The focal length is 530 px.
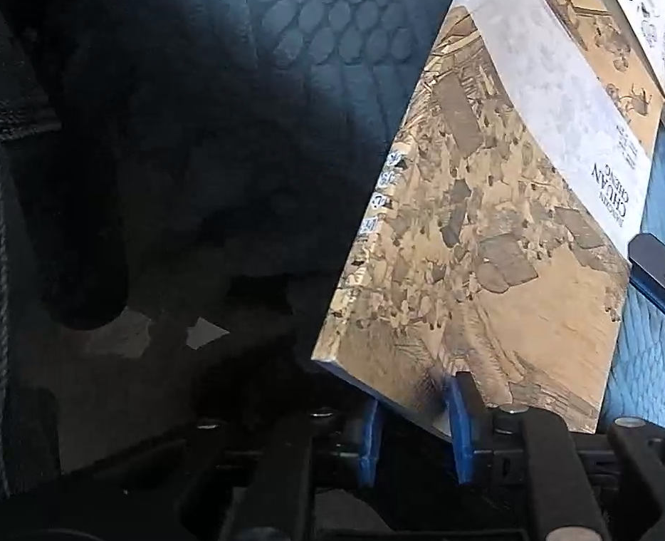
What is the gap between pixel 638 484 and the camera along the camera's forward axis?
0.228ft

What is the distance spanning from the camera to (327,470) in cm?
9.7

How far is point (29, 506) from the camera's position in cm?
6.5

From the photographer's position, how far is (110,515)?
0.066 m

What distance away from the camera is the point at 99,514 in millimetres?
66

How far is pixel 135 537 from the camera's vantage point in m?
0.062

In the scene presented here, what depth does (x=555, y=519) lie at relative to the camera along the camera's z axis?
0.062 meters
